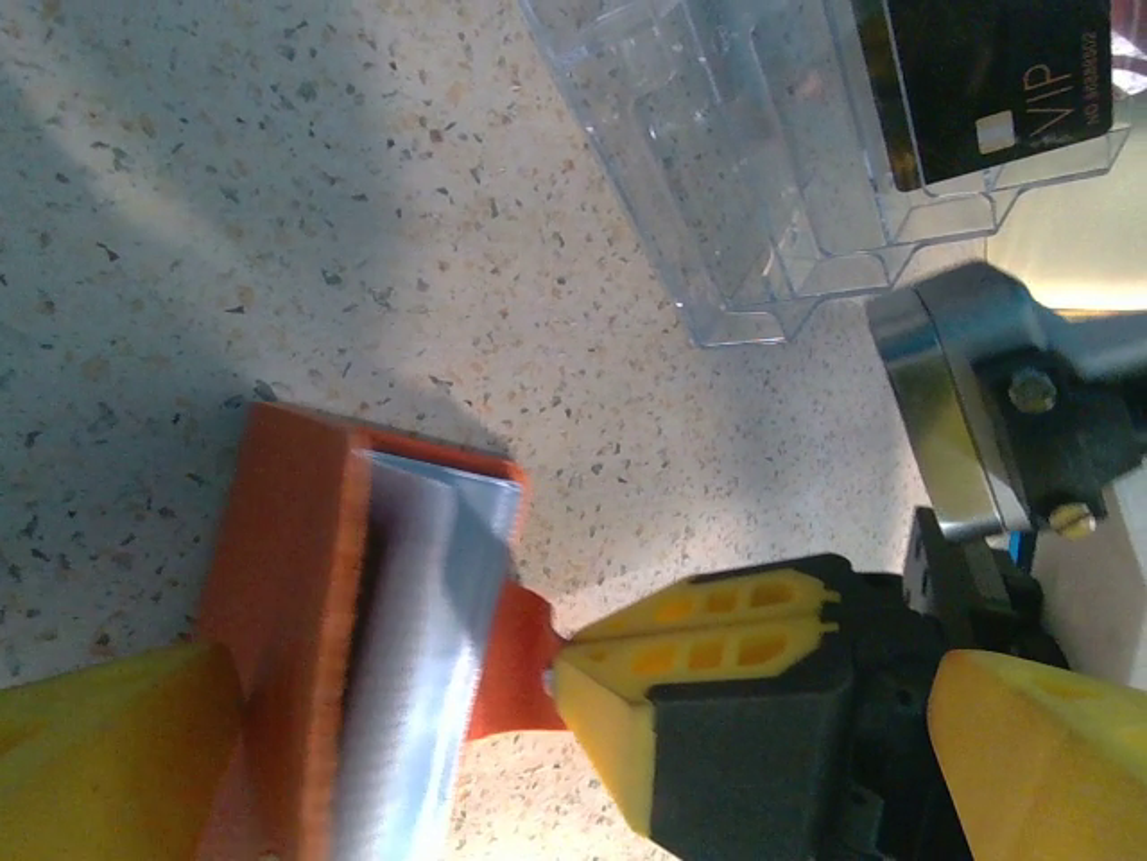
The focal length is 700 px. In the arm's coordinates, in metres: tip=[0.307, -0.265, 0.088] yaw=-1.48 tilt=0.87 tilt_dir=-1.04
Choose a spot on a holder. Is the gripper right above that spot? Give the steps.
Holder: pixel (289, 612)
Going straight down, the gripper lands at: (316, 557)
Offset right in the image: about -0.025 m
Offset up in the image: about 0.008 m (measured in the arm's xy plane; from this camera angle, the point appears below the landing spot)
Image right, in the arm's axes = (cos(yaw), sin(yaw)) = (cos(-1.48), sin(-1.48)) = (0.091, -0.996)
Image up, in the arm's axes = (-sin(yaw), cos(yaw)) = (0.996, 0.091)
Move = offset right * image right + offset up * image up = -0.025 * (0.091, -0.996) + 0.008 * (0.996, 0.091) = (0.006, 0.026) m
New position = tip + move = (0.307, -0.265) + (0.006, 0.026) = (0.313, -0.239) m
Distance to move = sqrt(0.006^2 + 0.026^2) = 0.027 m
Lined up (within 0.02 m)? 0.027 >= 0.02, so no
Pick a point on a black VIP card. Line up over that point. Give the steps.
Black VIP card: pixel (986, 92)
Going straight down, the gripper lands at: (316, 557)
Offset right in the image: about 0.156 m
Offset up in the image: about 0.110 m
Image right, in the arm's axes = (cos(yaw), sin(yaw)) = (cos(-1.48), sin(-1.48)) = (0.091, -0.996)
Image up, in the arm's axes = (-sin(yaw), cos(yaw)) = (0.996, 0.091)
Move = offset right * image right + offset up * image up = 0.156 * (0.091, -0.996) + 0.110 * (0.996, 0.091) = (0.124, -0.145) m
New position = tip + move = (0.307, -0.265) + (0.124, -0.145) = (0.431, -0.410) m
Distance to move = sqrt(0.124^2 + (-0.145)^2) = 0.191 m
Lined up already (within 0.02 m)? 0.191 >= 0.02, so no
